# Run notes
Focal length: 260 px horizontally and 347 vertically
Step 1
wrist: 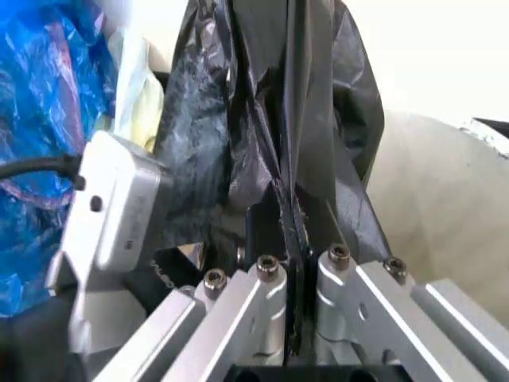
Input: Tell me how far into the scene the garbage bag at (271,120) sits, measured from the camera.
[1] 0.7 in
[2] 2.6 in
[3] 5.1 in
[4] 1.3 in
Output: [3]
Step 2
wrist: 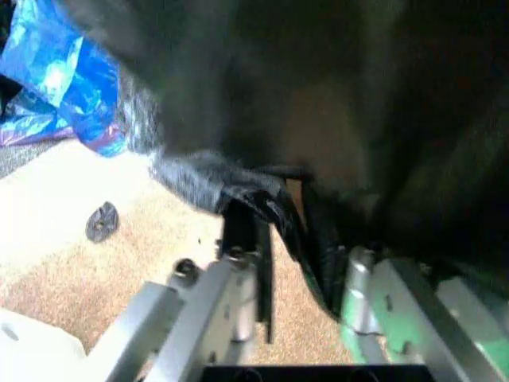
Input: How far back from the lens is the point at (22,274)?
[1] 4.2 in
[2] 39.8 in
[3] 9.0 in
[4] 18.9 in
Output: [4]
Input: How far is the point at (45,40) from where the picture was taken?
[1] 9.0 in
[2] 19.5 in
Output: [2]
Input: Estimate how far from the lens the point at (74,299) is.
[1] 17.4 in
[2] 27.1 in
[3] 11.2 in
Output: [1]
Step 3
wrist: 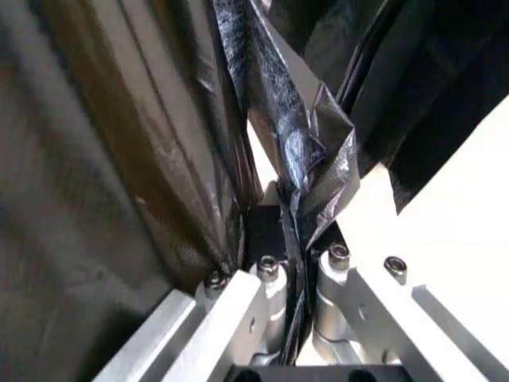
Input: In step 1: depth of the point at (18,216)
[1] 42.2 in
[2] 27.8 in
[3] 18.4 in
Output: [3]
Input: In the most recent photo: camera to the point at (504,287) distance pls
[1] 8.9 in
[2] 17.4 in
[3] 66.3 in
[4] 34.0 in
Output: [1]
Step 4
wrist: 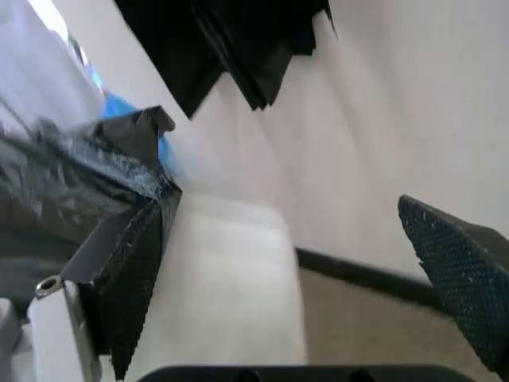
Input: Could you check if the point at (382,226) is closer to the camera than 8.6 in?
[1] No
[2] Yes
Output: [1]
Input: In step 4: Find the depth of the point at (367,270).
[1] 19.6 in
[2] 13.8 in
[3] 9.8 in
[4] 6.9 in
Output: [1]
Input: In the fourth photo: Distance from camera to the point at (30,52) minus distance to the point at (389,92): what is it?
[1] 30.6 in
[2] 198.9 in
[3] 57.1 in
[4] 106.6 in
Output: [1]
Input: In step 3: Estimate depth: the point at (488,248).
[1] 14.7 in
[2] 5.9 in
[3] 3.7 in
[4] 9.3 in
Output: [4]
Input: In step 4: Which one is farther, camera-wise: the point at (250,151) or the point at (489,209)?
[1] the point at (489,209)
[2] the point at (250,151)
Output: [2]
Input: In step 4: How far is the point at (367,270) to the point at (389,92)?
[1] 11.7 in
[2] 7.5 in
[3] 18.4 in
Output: [1]
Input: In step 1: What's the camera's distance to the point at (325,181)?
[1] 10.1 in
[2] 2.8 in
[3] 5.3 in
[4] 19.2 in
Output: [3]
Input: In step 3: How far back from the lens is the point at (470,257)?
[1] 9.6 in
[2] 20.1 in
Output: [1]
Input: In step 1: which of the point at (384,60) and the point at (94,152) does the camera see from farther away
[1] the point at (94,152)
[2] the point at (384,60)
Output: [2]
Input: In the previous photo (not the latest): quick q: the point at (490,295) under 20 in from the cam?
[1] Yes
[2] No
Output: [1]
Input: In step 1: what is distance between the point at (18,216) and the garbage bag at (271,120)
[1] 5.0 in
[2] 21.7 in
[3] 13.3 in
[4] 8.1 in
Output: [2]
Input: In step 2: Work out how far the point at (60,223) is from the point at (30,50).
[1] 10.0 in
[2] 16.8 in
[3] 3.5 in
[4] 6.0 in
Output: [1]
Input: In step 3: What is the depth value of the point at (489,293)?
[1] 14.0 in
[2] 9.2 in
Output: [2]
